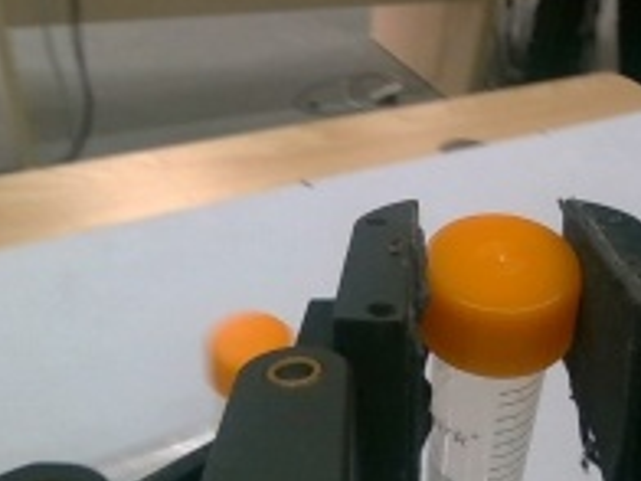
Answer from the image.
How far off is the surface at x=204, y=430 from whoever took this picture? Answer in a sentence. It's about 29.9 centimetres away.
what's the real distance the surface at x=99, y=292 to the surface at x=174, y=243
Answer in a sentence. It's about 5.1 centimetres.
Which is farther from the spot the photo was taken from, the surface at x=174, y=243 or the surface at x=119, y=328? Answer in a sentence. The surface at x=174, y=243 is more distant.
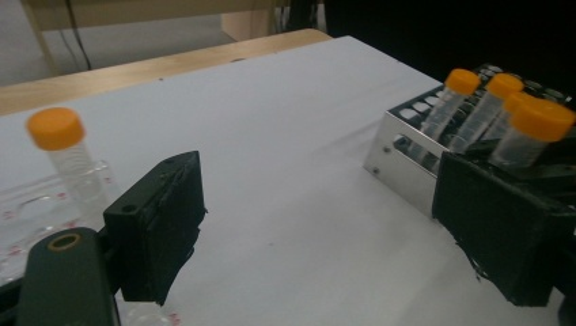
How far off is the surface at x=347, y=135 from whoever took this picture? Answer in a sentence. It's about 36.3 centimetres away.
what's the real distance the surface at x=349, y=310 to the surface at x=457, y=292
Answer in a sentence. It's about 9.1 centimetres.
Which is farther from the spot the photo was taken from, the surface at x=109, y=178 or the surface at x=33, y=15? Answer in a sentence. The surface at x=33, y=15 is more distant.
